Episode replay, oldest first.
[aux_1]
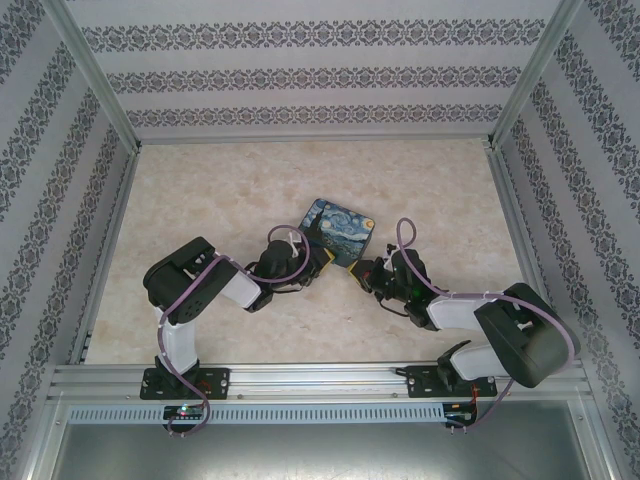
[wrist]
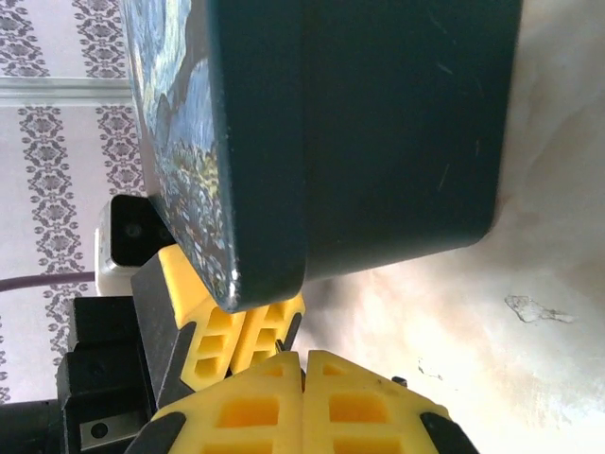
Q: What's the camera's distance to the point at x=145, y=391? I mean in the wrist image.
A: 156 millimeters.
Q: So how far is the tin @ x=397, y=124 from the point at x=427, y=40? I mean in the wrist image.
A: 18 millimeters.
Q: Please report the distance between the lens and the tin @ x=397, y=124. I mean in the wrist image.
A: 77 millimeters.
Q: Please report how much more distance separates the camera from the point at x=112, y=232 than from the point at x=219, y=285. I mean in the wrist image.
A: 118 millimeters.
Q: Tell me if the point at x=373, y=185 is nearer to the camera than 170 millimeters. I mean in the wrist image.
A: Yes.
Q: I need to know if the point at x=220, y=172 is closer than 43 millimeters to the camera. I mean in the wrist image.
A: No.
